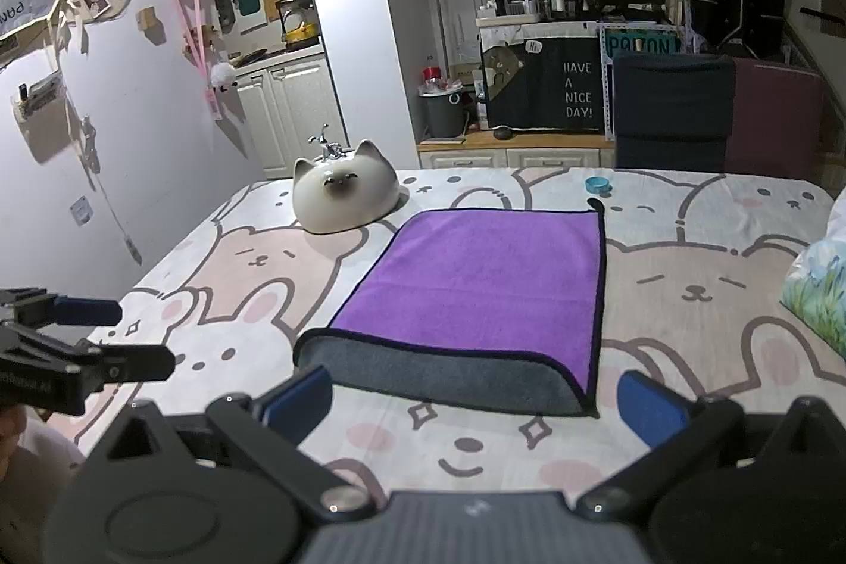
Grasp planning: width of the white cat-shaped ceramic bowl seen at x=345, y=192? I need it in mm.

Roughly 112mm.

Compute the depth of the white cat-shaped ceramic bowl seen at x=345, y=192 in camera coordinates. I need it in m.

Looks like 0.644m.

